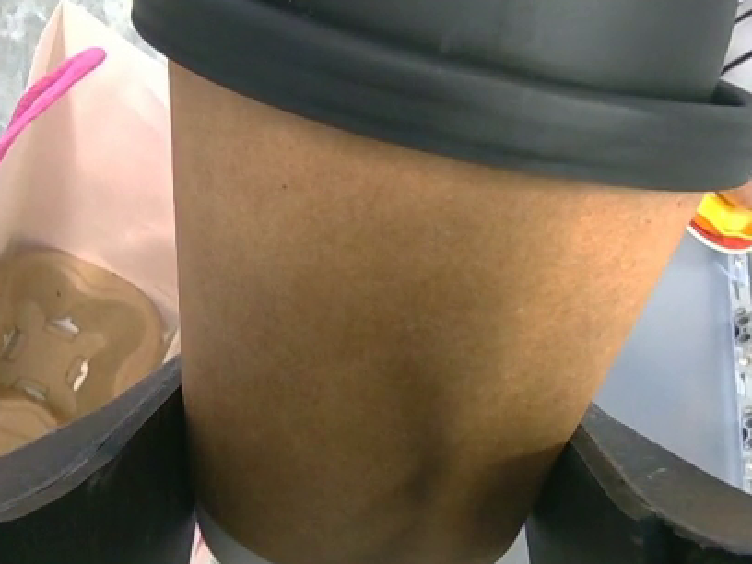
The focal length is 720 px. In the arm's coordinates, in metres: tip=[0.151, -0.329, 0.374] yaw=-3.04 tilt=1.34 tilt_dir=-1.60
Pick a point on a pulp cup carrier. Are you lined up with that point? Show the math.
Pulp cup carrier: pixel (32, 349)
Spot straight below the gripper: (368, 372)
Error right in the picture: about -0.062 m
Error up in the picture: about 0.098 m
Picture right, in the arm's axes = (cos(yaw), sin(yaw)) = (cos(-3.04), sin(-3.04)) = (-0.995, -0.101)
Picture up, in the arm's axes = (-sin(yaw), cos(yaw)) = (0.101, -0.995)
Move = error right * picture right + error up * picture up = -0.062 * (-0.995, -0.101) + 0.098 * (0.101, -0.995) = (0.072, -0.091) m
New position = tip + move = (0.151, -0.329) + (0.072, -0.091) = (0.223, -0.420) m
Distance to move = sqrt(0.072^2 + (-0.091)^2) = 0.116 m
Lined up (within 0.02 m)? 0.116 >= 0.02, so no
